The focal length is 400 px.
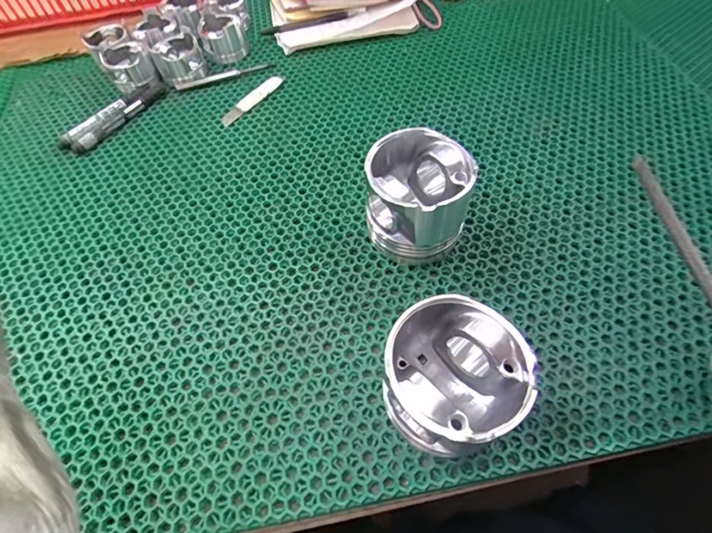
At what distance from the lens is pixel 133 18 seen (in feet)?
1.88

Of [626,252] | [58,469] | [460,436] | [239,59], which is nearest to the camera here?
[58,469]

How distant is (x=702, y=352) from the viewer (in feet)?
1.11

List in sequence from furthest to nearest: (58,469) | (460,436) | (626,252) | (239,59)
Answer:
1. (239,59)
2. (626,252)
3. (460,436)
4. (58,469)

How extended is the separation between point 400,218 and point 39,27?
2.341ft

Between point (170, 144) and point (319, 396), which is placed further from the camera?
point (170, 144)

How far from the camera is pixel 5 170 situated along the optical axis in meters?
0.50

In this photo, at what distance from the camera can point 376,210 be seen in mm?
375

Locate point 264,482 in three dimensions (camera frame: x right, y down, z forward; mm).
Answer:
(-70, 164, 306)

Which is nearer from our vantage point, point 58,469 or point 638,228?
point 58,469

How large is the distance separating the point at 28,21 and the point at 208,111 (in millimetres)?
394

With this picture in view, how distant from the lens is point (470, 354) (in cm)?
29.7

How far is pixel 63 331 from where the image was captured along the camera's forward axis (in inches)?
14.83

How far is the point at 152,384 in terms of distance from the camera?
348 mm

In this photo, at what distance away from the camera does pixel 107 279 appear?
40.5cm

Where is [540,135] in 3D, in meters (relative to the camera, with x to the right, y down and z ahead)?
(0.220, -0.157, 0.488)

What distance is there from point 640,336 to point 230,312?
0.36 meters

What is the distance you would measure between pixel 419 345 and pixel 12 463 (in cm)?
24.8

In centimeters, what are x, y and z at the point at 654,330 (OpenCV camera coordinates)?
(25.7, 5.5, 35.3)

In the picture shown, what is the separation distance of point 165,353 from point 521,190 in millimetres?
394

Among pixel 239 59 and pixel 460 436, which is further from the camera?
pixel 239 59

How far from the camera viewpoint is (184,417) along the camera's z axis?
33.4 centimetres

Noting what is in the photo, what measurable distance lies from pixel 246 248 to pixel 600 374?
0.34 m
